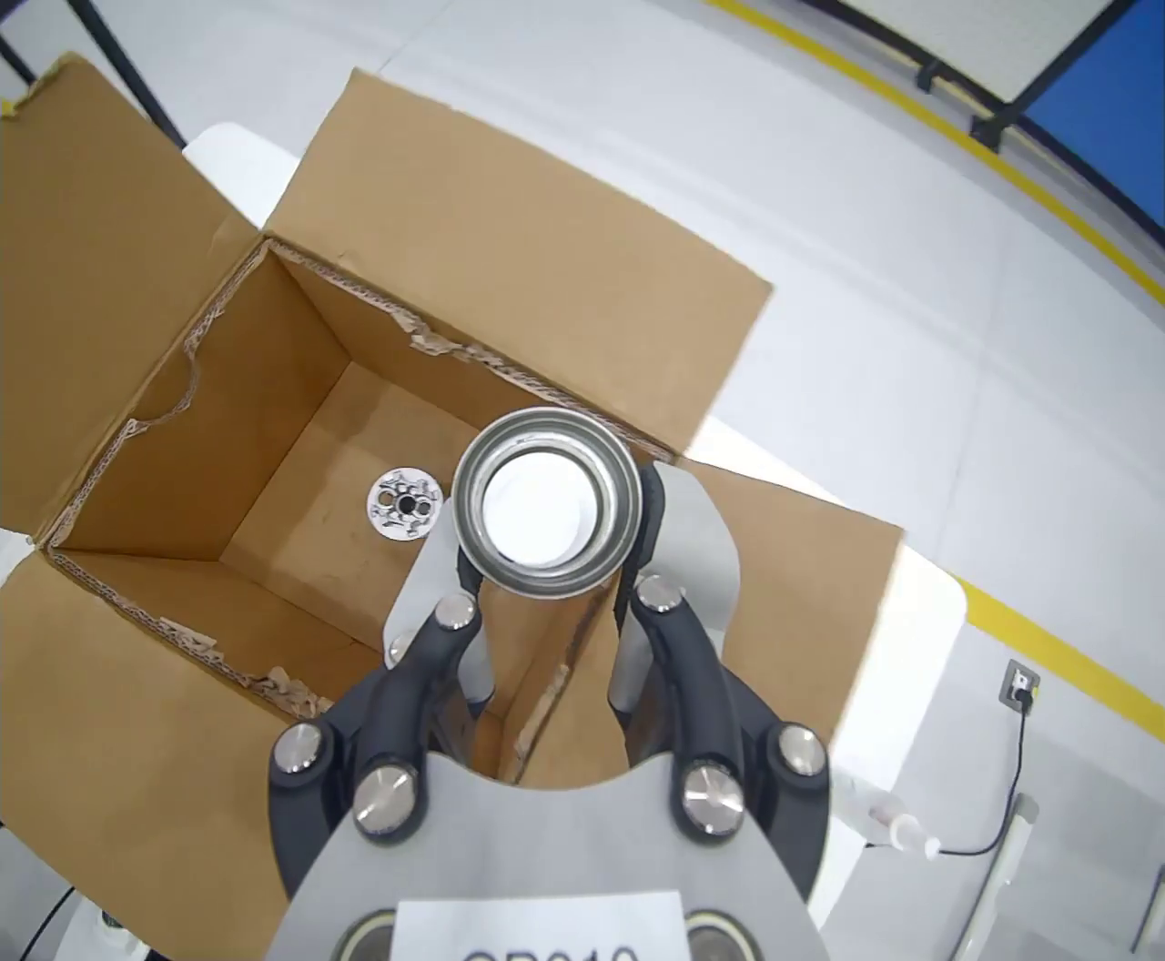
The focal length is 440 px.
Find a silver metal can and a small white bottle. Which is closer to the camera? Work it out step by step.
Silver metal can: at (548, 495), depth ~ 10.1 cm
Small white bottle: at (876, 812), depth ~ 30.7 cm
Comparison: 10.1 < 30.7
Answer: silver metal can
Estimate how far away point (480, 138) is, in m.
0.264
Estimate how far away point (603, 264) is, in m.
0.265
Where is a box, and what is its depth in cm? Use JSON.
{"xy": [212, 389], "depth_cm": 29.0}
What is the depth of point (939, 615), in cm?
43.6
